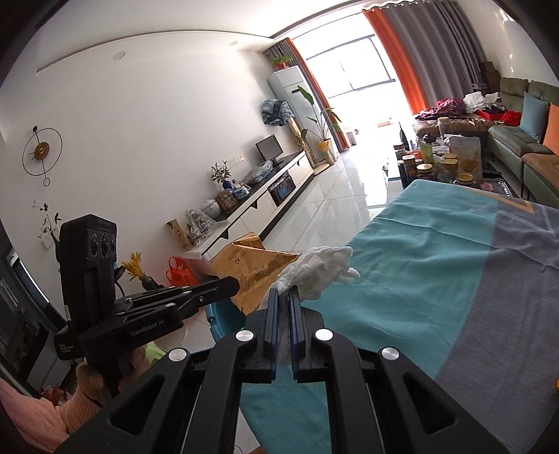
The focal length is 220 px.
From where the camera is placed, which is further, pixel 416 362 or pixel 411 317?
pixel 411 317

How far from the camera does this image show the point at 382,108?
2954mm

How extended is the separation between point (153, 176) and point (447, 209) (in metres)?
1.981

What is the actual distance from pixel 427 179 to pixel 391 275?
0.855 meters

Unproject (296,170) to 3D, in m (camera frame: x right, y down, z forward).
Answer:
(0.184, -0.886, 2.561)

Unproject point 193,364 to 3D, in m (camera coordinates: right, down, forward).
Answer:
(-0.033, 0.046, 0.067)

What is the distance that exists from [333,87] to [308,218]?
2.796 meters

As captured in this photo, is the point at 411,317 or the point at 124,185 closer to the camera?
the point at 411,317

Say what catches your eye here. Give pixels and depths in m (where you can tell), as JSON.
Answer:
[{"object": "blue tablecloth", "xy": [436, 262], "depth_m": 0.190}, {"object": "crumpled white tissue", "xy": [314, 269], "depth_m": 0.124}, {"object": "gold bag", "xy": [254, 272]}]

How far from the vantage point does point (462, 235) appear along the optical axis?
0.194 metres

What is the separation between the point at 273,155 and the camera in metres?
2.658

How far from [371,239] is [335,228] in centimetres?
145.4

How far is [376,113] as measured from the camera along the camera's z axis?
10.057 ft

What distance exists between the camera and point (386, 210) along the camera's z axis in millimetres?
309

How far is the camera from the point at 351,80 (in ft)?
9.245

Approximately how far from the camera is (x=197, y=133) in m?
1.906

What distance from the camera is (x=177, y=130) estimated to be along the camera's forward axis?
1.729 metres

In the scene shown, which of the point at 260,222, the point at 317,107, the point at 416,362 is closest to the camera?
the point at 416,362
